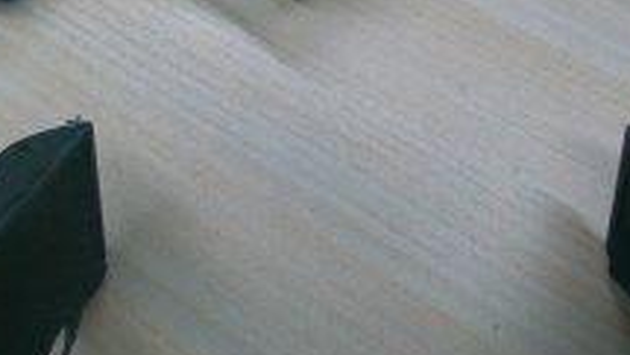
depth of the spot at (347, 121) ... 11 centimetres
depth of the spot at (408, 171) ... 11 centimetres
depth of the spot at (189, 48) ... 12 centimetres
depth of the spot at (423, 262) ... 10 centimetres
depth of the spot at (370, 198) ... 11 centimetres
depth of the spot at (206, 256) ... 10 centimetres
